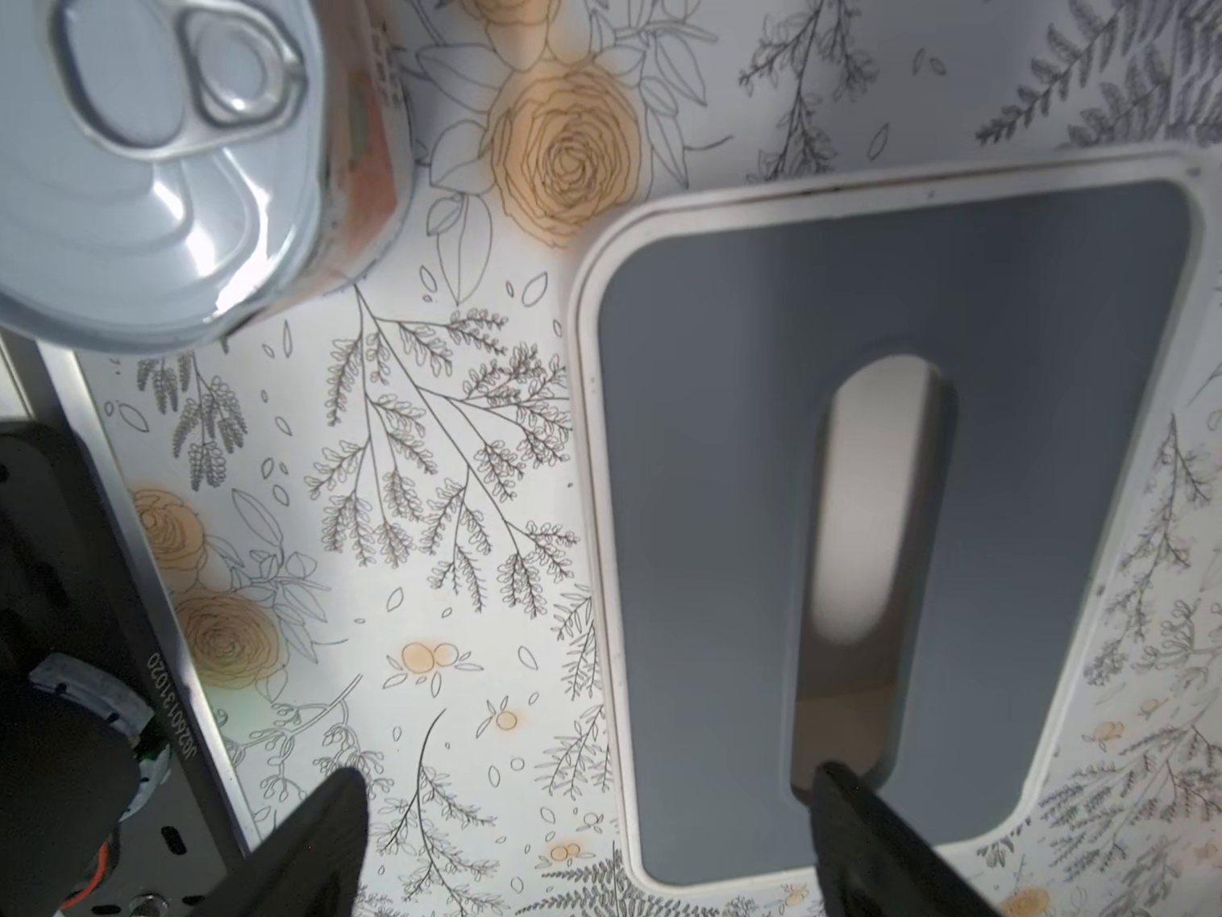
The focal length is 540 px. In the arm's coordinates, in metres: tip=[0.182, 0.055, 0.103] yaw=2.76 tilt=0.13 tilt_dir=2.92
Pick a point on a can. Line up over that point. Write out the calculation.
Can: at (94, 151)
Going straight down, the gripper lands at: (545, 519)
Error right in the image: about -0.067 m
Error up in the image: about 0.093 m
Image right, in the arm's axes = (cos(yaw), sin(yaw)) = (cos(2.76), sin(2.76)) = (-0.928, 0.372)
Image up, in the arm's axes = (-sin(yaw), cos(yaw)) = (-0.372, -0.928)
Move = error right * image right + error up * image up = -0.067 * (-0.928, 0.372) + 0.093 * (-0.372, -0.928) = (0.028, -0.111) m
New position = tip + move = (0.182, 0.055) + (0.028, -0.111) = (0.210, -0.056) m
Distance to move = sqrt(0.028^2 + (-0.111)^2) = 0.114 m
Lined up before the move (within 0.02 m)? 0.114 >= 0.02, so no
